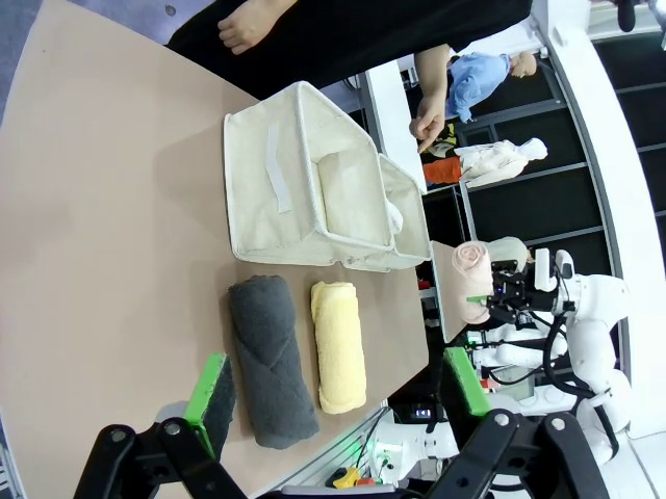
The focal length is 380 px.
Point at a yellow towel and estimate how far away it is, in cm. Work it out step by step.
Pixel: (334, 306)
Edge pixels: (333, 284), (345, 412)
Apparent span = √((345 − 333)² + (412 − 284)²) = 129 px
Actual span ≈ 20.7 cm
Distance from the camera = focal length × actual span / apparent span = 380 × 20.7 / 129 = 61.0 cm
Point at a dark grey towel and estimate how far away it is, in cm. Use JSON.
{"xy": [278, 400], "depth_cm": 41.0}
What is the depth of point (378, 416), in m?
1.097
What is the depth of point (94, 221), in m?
0.310
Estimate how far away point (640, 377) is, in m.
2.984
